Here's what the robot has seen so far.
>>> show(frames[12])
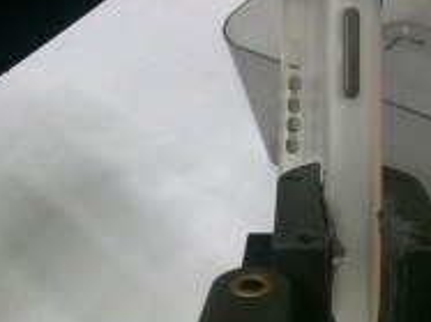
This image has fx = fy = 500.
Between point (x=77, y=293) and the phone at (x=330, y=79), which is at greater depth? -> point (x=77, y=293)
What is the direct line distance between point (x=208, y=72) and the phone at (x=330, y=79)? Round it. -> approx. 32 cm
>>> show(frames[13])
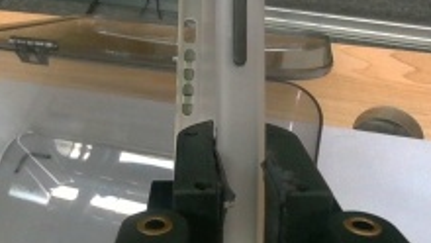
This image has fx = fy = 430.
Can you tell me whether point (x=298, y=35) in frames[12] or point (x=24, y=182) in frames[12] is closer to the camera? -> point (x=298, y=35) in frames[12]
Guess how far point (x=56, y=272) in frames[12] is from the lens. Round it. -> approx. 32 cm
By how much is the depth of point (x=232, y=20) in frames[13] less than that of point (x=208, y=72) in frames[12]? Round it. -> 31 cm
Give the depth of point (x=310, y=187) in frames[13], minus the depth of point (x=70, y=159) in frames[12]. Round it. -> -30 cm
